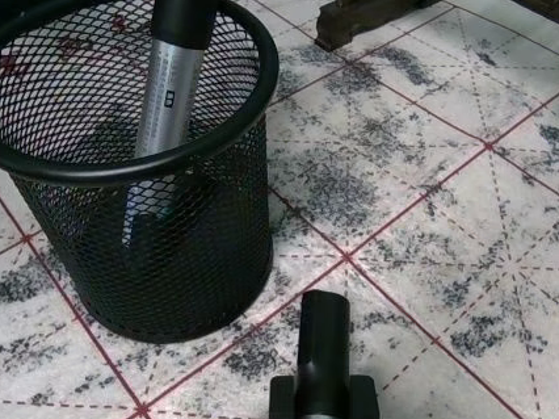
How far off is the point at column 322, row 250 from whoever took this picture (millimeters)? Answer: 222
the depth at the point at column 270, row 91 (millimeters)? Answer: 141
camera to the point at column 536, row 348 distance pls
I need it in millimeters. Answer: 192
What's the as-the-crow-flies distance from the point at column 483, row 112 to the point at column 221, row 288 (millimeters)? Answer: 179
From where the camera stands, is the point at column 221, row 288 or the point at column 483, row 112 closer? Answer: point at column 221, row 288
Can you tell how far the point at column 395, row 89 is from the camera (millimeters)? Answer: 291
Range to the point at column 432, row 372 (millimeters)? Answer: 187
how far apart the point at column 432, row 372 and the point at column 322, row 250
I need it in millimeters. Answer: 67
